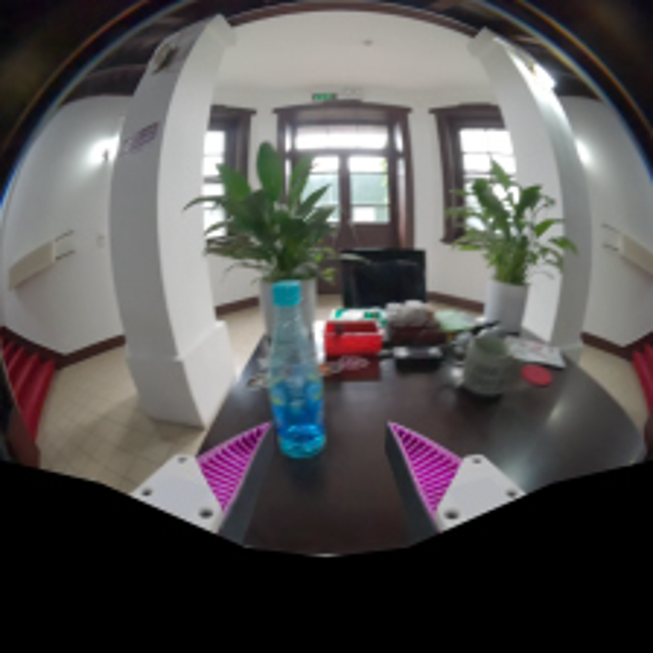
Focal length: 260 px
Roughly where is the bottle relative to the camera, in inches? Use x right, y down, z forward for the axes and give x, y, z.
(-1.4, 2.2, 10.9)

